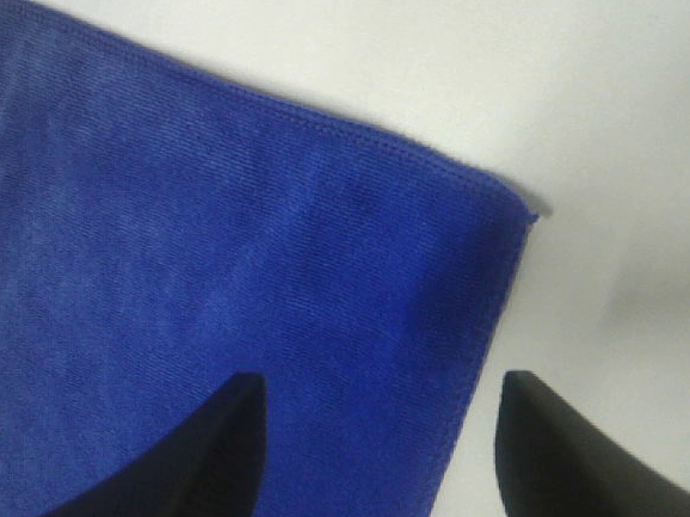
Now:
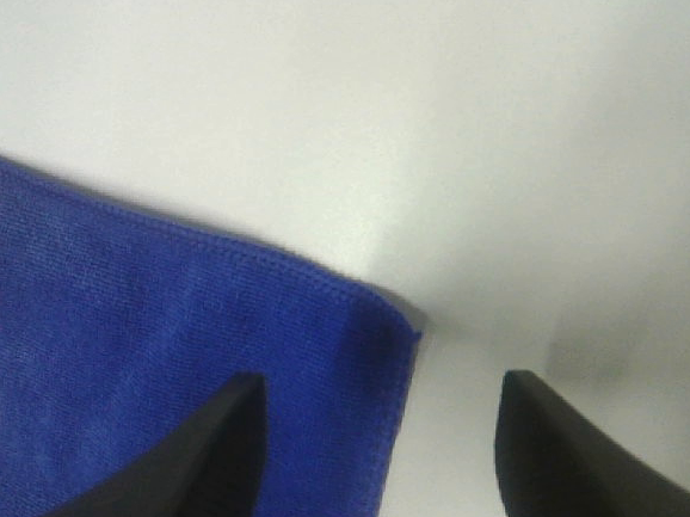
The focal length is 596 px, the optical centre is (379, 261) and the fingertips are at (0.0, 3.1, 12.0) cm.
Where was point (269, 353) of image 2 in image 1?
[384, 233]
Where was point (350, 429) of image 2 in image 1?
[457, 305]
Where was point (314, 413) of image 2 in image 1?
[424, 289]
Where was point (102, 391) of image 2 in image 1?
[224, 263]
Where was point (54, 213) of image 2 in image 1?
[186, 97]
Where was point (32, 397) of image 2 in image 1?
[157, 268]
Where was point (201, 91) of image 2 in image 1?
out of view
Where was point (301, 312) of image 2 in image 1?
[418, 195]
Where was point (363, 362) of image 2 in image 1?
[476, 243]
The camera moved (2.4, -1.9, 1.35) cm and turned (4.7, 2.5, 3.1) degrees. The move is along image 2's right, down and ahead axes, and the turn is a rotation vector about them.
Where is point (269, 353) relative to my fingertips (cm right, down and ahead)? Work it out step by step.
In image 1: (384, 233)
Lens distortion: small
Corrected for the turn = (384, 233) rotated by (-4.7, -2.5, -3.1) degrees = (358, 282)
Shift in x = 358 - 269 = 89 px
Pixels from centre = 358 - 379 = -21 px
Depth = (focal length * move right - pixels from centre * move ahead) / shift = (596 * 2.4 - (-21) * 1.35) / 89 = (1430.4 - (-28.35)) / 89 = 1458.75 / 89 = 16.4 cm
Right of the camera = (x - centre x) * depth / focal length = (269 - 379) * 16.4 / 596 = -3.0 cm
Down from the camera = (y - centre y) * depth / focal length = (353 - 261) * 16.4 / 596 = 2.5 cm
From the fingertips = (right, down, depth) - fingertips = (-3.0, 2.5, 16.4) - (0.0, 3.1, 12.0) = (-3.0, -0.6, 4.4) cm
Is that point where the fingertips would close? no
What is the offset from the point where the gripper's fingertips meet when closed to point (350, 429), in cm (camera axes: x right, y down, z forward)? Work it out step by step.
In image 1: (457, 305)
Lens distortion: small
Corrected for the turn = (457, 305) rotated by (-4.7, -2.5, -3.1) degrees = (435, 351)
Shift in x = 435 - 350 = 85 px
Pixels from centre = 435 - 379 = 56 px
Depth = (focal length * move right - pixels from centre * move ahead) / shift = (596 * 2.4 - 56 * 1.35) / 85 = (1430.4 - 75.6) / 85 = 1354.8 / 85 = 15.9 cm
Right of the camera = (x - centre x) * depth / focal length = (350 - 379) * 15.9 / 596 = -0.8 cm
Down from the camera = (y - centre y) * depth / focal length = (429 - 261) * 15.9 / 596 = 4.5 cm
From the fingertips = (right, down, depth) - fingertips = (-0.8, 4.5, 15.9) - (0.0, 3.1, 12.0) = (-0.8, 1.4, 3.9) cm
Is that point where the fingertips would close? no
